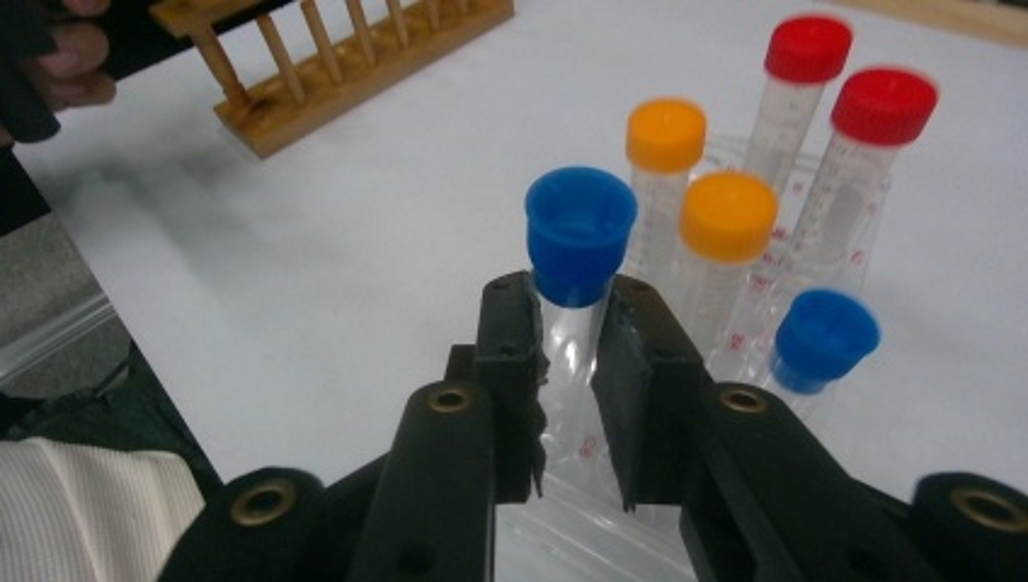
Sweeping your eyes across this photo in one direction, from which side, left or right, should you start so that the blue cap at (825,338) is seen before the orange cap at (665,120)?
A) left B) right
Answer: B) right
If you stuck a marker halfway between the orange cap at (665,120) and the blue cap at (825,338), which side of the marker would the blue cap at (825,338) be on, right or left?
A) right B) left
Answer: A) right
